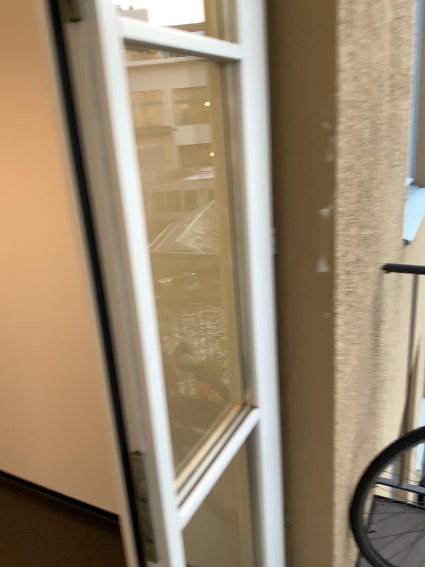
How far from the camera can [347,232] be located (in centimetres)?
118

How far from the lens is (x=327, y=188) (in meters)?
1.06

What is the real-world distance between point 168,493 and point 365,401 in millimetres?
1105

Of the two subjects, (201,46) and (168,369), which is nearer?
(201,46)

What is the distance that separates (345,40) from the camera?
1.02 meters

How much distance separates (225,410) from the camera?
1.43 m

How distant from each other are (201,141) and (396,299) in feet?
4.90

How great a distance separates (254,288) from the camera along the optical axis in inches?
41.9

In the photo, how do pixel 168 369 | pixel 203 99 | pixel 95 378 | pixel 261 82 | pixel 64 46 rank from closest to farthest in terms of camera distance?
pixel 64 46, pixel 261 82, pixel 203 99, pixel 168 369, pixel 95 378

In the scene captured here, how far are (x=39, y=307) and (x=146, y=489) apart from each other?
124cm

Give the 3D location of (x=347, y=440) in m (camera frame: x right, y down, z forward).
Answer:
(0.40, 0.48, 1.38)

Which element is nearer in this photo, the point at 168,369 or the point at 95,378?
the point at 168,369

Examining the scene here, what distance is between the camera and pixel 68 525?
2059 millimetres

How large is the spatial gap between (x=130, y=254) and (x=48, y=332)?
136 centimetres

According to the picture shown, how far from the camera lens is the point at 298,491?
1362 millimetres

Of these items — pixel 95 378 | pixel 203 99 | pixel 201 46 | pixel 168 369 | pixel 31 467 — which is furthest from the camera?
pixel 31 467

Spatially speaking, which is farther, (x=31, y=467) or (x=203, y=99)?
(x=31, y=467)

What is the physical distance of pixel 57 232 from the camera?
1.67 metres

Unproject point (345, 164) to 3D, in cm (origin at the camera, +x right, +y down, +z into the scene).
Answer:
(31, -26, 110)

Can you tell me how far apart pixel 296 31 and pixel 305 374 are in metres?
0.82

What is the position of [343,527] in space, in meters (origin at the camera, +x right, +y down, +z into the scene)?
(0.42, 0.80, 1.50)

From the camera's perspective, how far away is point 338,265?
112cm

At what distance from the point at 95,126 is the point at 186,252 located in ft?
2.66
